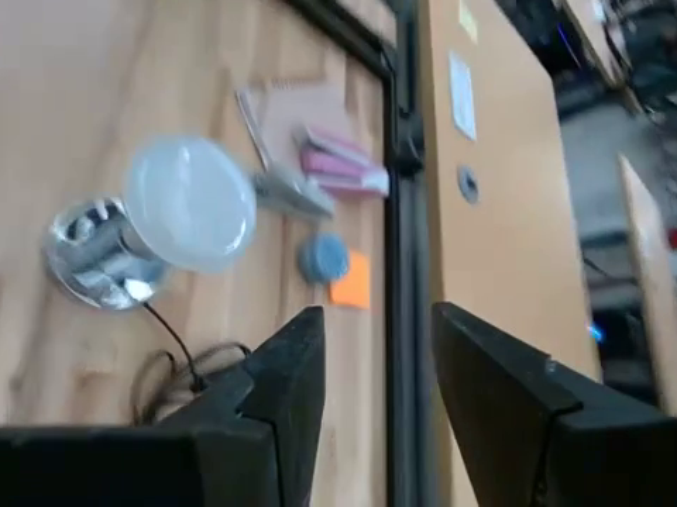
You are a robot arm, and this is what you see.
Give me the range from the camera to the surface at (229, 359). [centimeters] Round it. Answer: 47 cm
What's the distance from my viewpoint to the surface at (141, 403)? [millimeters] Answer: 400 mm
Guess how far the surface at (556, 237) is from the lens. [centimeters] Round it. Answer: 115 cm
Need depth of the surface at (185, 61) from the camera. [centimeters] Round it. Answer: 52 cm
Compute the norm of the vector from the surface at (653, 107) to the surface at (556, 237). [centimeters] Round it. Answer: 267 cm
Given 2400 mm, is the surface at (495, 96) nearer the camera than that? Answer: yes
